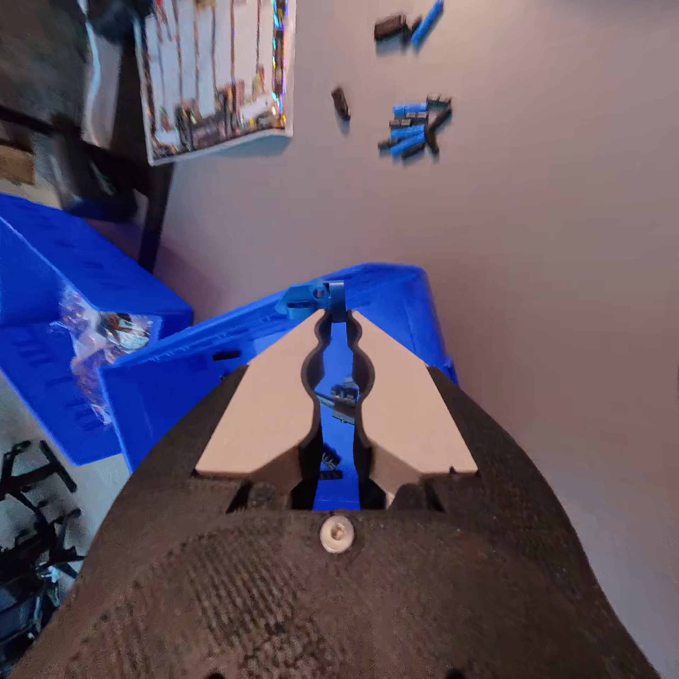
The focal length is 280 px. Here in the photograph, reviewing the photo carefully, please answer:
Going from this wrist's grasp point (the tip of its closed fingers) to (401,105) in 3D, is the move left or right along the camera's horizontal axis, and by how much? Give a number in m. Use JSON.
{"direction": "right", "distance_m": 0.045}

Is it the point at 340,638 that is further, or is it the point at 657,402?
the point at 657,402

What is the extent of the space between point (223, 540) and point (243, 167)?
31.0cm

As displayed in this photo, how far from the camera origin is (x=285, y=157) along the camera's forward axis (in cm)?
25.3

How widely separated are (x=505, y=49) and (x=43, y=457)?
150.63 inches

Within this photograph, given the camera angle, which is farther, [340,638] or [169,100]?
[169,100]

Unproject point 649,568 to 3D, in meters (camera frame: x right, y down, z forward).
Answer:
(0.204, 0.151, 0.188)

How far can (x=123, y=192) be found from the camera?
340 millimetres

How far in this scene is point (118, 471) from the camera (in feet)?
6.850

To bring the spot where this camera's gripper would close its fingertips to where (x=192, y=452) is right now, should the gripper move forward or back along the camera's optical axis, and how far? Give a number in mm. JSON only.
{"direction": "back", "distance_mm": 85}

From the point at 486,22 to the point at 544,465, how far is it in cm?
29.5

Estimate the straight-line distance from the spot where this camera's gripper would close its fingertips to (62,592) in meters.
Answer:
4.231

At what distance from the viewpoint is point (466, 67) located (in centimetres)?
18.5

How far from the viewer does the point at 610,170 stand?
6.47 inches

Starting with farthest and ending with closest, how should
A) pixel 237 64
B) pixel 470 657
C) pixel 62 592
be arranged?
1. pixel 62 592
2. pixel 237 64
3. pixel 470 657

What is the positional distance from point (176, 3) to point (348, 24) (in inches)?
7.59

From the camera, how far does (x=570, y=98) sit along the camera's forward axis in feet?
0.545

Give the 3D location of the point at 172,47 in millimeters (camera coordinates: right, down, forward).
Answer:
(-165, -289, 282)

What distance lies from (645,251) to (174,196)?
1.347 feet

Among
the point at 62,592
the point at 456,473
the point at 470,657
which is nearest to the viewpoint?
the point at 470,657

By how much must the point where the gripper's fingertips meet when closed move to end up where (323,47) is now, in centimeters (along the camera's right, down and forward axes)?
(-1.2, -21.2, 6.9)

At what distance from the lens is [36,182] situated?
1743 millimetres

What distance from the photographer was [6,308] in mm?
412

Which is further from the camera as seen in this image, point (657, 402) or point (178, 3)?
point (178, 3)

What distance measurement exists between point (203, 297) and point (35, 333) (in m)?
0.327

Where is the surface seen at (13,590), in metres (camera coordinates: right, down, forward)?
(-2.219, 1.710, 1.942)

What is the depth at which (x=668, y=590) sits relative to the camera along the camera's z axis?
7.29 inches
